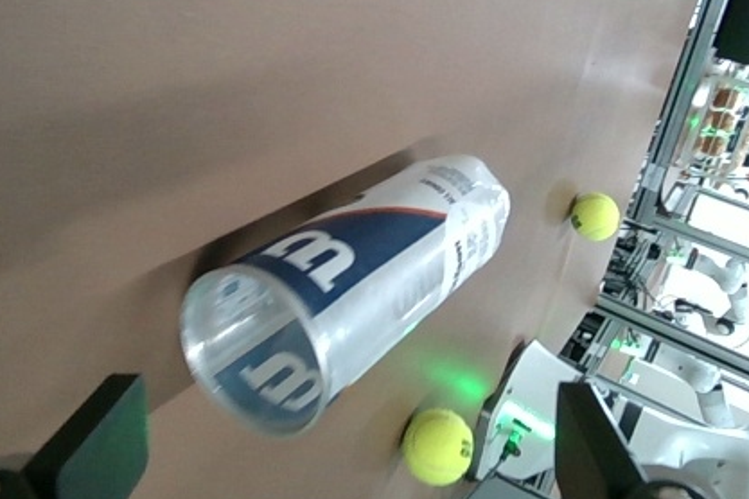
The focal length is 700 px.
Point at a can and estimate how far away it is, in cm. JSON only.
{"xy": [340, 264], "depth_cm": 30.1}
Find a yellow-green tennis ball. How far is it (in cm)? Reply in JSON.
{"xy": [439, 440], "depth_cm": 63.1}
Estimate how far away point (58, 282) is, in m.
0.234
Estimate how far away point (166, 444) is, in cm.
32.1
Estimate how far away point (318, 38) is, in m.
0.318
